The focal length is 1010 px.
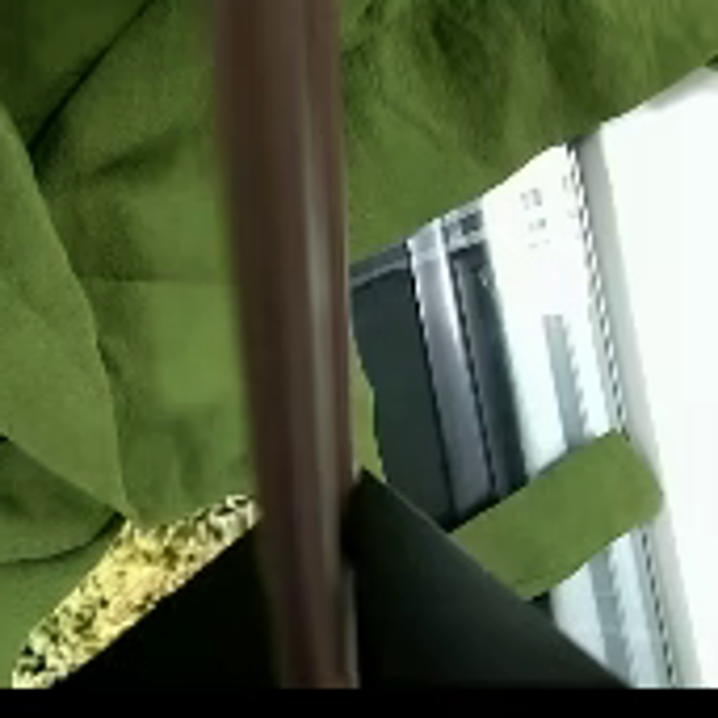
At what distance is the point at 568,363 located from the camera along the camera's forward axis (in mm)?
328

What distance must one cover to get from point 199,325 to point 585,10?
17.4cm

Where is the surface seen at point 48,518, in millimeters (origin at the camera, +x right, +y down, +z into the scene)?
(-66, 34, 211)

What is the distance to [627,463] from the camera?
0.33m

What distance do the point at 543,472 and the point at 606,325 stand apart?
53mm

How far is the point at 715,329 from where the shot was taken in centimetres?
34.3

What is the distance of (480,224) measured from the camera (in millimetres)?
324

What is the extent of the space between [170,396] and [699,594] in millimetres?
205

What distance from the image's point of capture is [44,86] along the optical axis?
0.21 metres

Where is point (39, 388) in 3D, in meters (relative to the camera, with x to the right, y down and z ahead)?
(-0.059, 0.005, 0.185)

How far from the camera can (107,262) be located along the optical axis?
213mm

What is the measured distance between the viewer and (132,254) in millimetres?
215

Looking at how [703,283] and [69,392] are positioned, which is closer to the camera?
[69,392]

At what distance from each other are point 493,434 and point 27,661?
0.506ft

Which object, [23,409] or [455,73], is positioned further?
[455,73]

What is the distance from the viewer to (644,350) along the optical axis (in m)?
0.34

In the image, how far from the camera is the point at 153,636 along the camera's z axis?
71 mm

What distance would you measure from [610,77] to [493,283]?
0.07 metres

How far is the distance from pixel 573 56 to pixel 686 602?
179 millimetres

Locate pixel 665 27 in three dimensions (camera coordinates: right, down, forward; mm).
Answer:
(95, -103, 316)

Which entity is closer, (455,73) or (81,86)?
(81,86)
